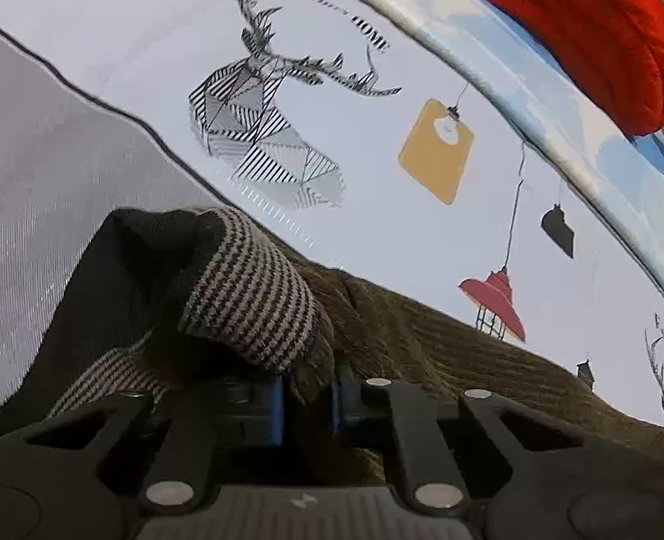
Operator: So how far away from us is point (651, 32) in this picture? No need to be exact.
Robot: Looks like 514 mm.
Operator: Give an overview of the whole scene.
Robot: Dark gripper jaws at the bottom of the view meet a bunched brown garment with a patterned, folded-over section. Beneath it is white fabric printed with a deer head, lamps and the word HOME, next to a plain grey area. Light blue and white patterned fabric and a bright red item are at the upper right.
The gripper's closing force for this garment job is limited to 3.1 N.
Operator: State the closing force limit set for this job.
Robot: The closing force limit is 3.1 N.
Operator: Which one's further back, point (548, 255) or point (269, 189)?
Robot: Point (548, 255) is the farther one.
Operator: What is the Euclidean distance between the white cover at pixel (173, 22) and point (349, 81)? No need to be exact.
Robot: About 153 mm apart.
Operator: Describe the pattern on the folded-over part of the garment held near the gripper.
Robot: It has a small, repeating dark and light check-like pattern arranged in rows.
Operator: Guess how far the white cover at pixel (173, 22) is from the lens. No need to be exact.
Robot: About 296 mm from the camera.
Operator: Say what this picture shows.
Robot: A two-jawed gripper is at a brown ribbed garment with a patterned fold, lying on white fabric printed with a geometric deer and hanging lamps.
